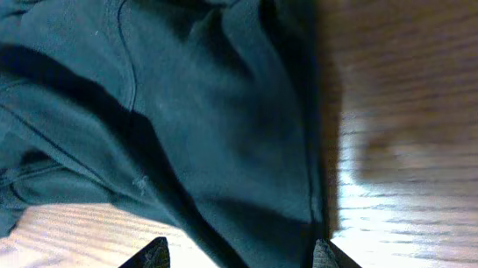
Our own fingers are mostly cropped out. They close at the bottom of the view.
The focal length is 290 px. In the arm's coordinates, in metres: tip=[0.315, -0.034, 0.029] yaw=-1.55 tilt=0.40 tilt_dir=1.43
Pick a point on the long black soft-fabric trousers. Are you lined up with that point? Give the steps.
Long black soft-fabric trousers: pixel (141, 102)
Going straight down, the gripper lands at: (272, 208)
Offset right in the image ≈ -0.069 m
Offset up in the image ≈ 0.041 m
Image right, in the arm's axes = (cos(yaw), sin(yaw)) = (cos(-1.55), sin(-1.55)) = (0.021, -1.000)
Image up, in the arm's axes = (-sin(yaw), cos(yaw)) = (1.000, 0.021)
Move = offset right · image right + offset up · image up = -0.069 · (0.021, -1.000) + 0.041 · (1.000, 0.021) = (0.040, 0.070) m
New position = tip + move = (0.315, -0.034) + (0.040, 0.070) = (0.355, 0.036) m
Distance to move = √(0.040² + 0.070²) = 0.081 m
Lined up (within 0.02 m)? 0.081 ≥ 0.02, so no
